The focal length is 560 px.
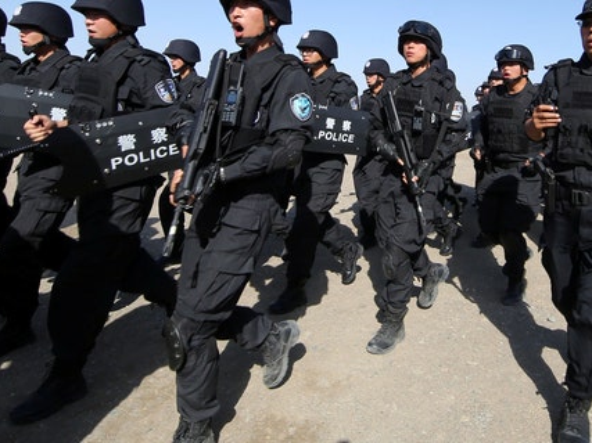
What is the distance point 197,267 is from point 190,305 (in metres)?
0.19

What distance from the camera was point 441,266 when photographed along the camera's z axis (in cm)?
458

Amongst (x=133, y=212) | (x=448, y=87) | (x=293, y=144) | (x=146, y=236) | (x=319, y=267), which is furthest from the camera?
(x=146, y=236)

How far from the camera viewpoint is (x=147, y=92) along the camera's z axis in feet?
11.1

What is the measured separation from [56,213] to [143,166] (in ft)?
2.34

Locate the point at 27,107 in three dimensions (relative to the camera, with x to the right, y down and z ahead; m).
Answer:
(-1.68, -0.72, 3.70)

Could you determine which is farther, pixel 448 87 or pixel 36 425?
pixel 448 87

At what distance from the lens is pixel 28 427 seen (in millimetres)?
2971

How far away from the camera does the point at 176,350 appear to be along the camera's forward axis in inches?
103

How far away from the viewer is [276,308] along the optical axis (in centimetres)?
439

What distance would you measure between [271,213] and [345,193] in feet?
25.0

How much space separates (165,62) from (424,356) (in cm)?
249

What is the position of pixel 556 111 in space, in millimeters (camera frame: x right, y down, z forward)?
(1410, -597, 2907)

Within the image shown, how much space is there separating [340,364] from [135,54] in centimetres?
224

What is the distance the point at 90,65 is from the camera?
131 inches

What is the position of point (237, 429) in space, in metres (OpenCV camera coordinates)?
(-0.29, 1.07, 2.90)

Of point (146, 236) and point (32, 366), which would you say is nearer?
point (32, 366)

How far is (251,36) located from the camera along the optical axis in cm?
279

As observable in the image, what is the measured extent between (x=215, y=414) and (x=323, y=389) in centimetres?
72

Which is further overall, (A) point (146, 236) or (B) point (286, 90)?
(A) point (146, 236)

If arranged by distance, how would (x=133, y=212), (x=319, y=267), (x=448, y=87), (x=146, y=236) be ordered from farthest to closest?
(x=146, y=236)
(x=319, y=267)
(x=448, y=87)
(x=133, y=212)

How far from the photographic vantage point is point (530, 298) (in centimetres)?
482

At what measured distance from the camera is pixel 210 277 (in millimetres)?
2670
